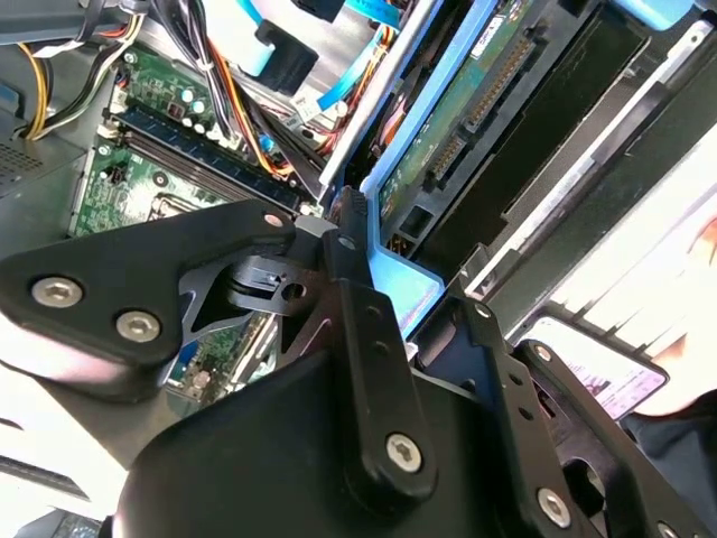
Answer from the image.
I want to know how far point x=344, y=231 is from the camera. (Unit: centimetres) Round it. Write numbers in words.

Twelve centimetres

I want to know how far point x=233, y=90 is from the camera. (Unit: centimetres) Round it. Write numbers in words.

Twenty-five centimetres

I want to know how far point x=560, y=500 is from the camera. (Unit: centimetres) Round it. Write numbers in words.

Seven centimetres

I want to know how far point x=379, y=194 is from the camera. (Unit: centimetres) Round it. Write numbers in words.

Sixteen centimetres

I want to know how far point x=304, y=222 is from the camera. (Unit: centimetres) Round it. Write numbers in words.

Twelve centimetres

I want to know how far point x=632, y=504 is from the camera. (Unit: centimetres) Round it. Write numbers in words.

Eight centimetres

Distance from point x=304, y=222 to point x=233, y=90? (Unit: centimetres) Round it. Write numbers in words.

Sixteen centimetres

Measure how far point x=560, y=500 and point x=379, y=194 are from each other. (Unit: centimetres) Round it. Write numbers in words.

Eleven centimetres

